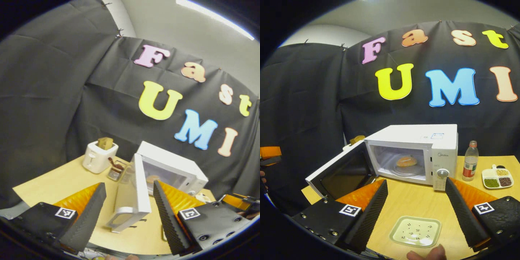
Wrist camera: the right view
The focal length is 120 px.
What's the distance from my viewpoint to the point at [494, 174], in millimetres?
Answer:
The point at [494, 174] sits about 326 millimetres away.
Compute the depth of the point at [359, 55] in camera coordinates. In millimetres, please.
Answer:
Its depth is about 900 millimetres.
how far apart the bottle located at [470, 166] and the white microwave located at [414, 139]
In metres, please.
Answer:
They're about 0.276 metres apart.
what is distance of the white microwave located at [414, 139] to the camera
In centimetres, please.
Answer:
I'd say 43.3 centimetres.
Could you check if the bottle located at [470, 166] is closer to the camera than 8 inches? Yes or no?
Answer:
No.
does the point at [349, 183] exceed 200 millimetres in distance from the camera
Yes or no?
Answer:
Yes.
